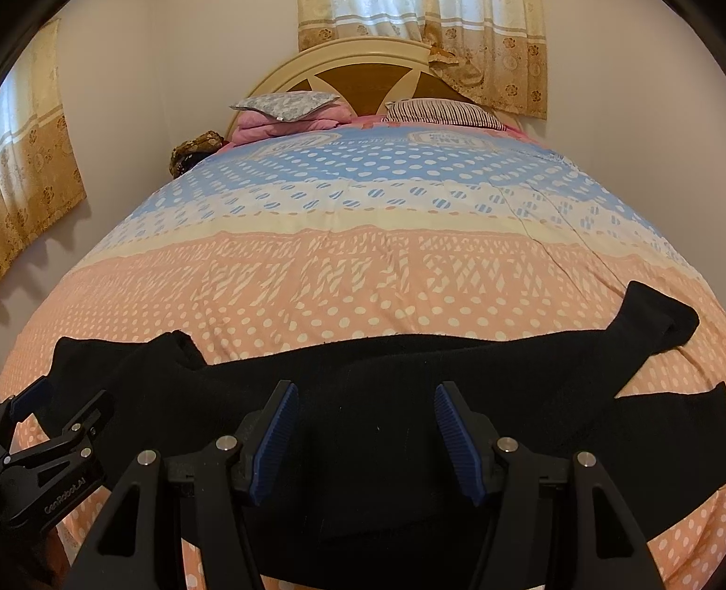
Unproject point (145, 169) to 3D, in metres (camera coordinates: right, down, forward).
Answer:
(-1.407, -0.842, 1.338)

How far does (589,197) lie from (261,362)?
738 mm

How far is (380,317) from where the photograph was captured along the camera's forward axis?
0.23 meters

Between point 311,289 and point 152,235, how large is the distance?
17.98 inches

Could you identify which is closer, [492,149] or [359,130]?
[492,149]

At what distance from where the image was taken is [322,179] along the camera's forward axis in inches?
22.12

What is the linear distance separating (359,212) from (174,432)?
36.5 cm

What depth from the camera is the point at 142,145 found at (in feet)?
4.16

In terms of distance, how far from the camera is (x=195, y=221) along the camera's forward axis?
47.5cm

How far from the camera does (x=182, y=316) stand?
0.27 meters

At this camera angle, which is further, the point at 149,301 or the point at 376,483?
the point at 149,301

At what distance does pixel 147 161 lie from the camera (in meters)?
1.34

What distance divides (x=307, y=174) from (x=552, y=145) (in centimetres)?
178.7

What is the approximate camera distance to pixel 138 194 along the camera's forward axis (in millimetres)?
1320

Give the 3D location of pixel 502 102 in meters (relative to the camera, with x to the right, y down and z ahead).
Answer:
(0.823, -1.159, 1.284)

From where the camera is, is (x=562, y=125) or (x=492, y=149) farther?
(x=562, y=125)

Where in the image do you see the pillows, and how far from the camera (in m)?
(436,111), 1.199 m

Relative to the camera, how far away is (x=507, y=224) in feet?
1.25
